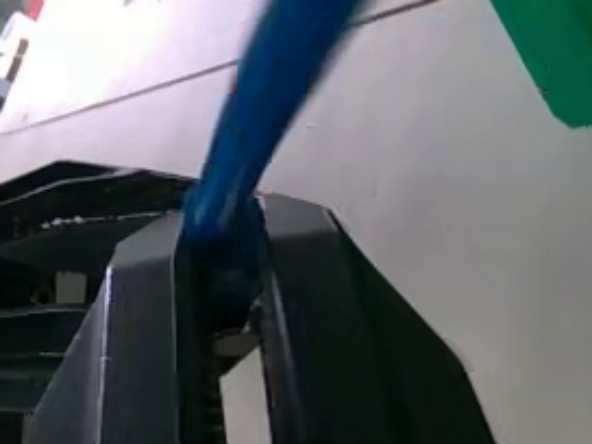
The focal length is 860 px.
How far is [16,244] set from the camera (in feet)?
0.514

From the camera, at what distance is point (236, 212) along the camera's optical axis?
82 mm

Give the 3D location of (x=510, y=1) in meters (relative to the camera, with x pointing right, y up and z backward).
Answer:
(0.044, 0.047, -0.188)

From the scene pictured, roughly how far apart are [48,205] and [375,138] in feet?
0.461

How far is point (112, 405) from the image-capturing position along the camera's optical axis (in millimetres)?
68

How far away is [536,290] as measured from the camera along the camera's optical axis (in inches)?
8.31

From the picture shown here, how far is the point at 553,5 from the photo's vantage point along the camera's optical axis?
185 mm

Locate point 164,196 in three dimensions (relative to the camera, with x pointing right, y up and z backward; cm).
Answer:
(-2.3, 0.4, -14.7)

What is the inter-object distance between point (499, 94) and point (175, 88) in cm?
19.5

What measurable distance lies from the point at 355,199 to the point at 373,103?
1.38 inches

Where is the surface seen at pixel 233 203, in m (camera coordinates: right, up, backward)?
(-0.006, 0.002, -0.082)

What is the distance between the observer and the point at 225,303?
9.0cm

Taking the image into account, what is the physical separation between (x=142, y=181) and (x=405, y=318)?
0.085 metres

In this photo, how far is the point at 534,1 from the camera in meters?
0.186

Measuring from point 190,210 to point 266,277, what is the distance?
12 mm

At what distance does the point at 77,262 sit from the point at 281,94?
9.6 centimetres

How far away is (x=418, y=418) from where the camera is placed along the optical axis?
6.8 cm

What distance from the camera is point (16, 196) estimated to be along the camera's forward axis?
6.40 inches
